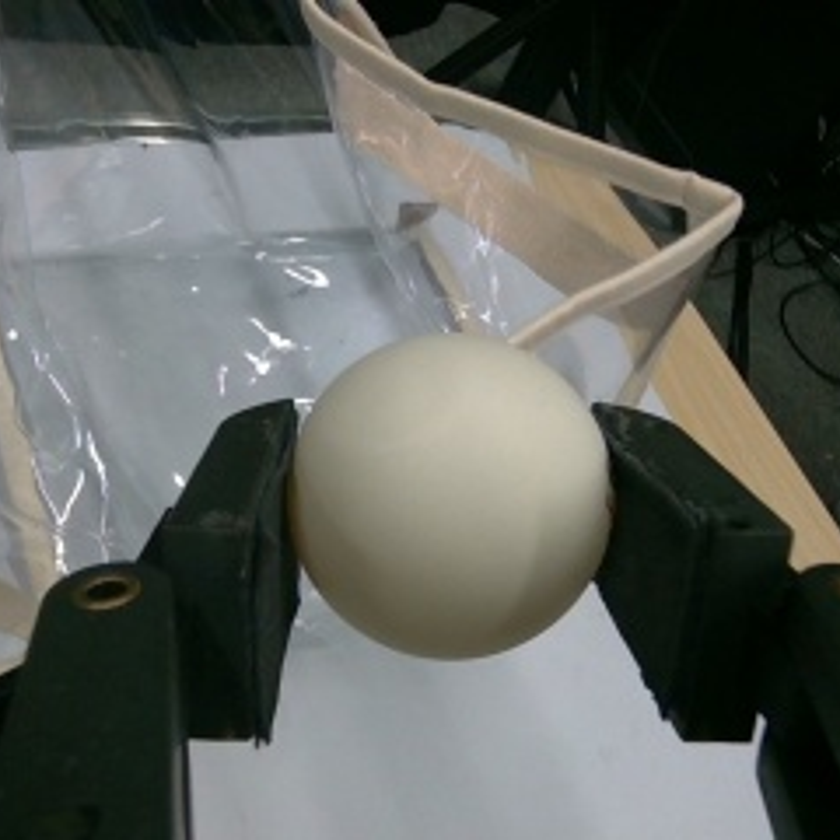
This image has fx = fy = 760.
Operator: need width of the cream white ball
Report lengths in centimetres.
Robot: About 3.7cm.
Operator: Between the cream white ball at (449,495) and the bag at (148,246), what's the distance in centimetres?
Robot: About 34.5cm.
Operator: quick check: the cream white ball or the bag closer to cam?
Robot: The cream white ball.
